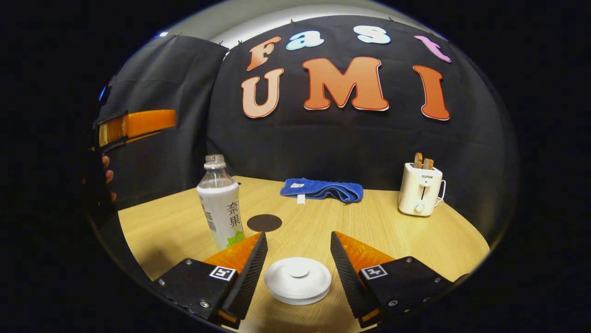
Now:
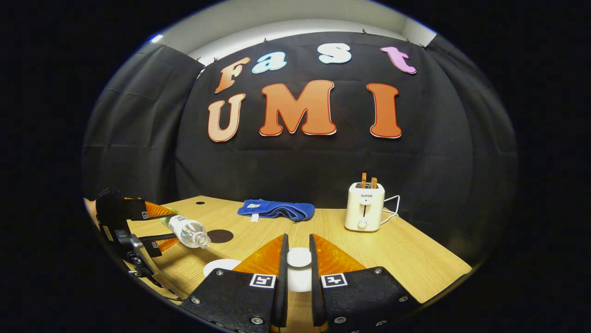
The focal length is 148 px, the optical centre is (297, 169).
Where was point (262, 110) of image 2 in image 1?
[305, 84]
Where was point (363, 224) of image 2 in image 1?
[420, 207]
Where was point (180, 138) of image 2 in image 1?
[210, 117]
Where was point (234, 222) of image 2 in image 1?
[279, 205]
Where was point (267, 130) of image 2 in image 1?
[313, 104]
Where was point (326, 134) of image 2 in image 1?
[378, 110]
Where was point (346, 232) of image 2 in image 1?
[401, 217]
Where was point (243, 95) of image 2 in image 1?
[281, 70]
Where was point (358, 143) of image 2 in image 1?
[409, 122]
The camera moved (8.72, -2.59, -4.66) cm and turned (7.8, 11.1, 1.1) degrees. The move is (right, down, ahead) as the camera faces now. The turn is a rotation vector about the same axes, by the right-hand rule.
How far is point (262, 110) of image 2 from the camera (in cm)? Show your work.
In image 1: (305, 84)
Lens distortion: too large to triangulate
Depth ~ 66.7 cm
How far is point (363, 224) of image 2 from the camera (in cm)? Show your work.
In image 1: (420, 207)
Lens distortion: too large to triangulate
Depth ~ 38.1 cm
